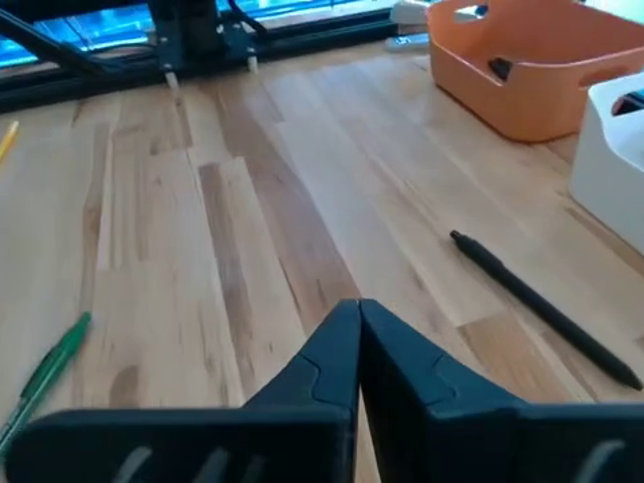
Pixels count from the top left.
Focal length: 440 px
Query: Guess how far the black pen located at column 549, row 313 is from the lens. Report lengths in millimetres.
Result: About 262 millimetres.
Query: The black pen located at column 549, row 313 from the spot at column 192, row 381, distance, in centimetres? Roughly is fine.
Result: About 22 centimetres.
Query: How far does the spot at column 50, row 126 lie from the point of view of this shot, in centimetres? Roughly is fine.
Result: About 49 centimetres.
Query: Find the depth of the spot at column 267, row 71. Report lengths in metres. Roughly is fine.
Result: About 0.56 metres.
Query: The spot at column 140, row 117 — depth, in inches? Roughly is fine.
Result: About 20 inches.
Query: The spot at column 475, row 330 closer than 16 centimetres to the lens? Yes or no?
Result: No.
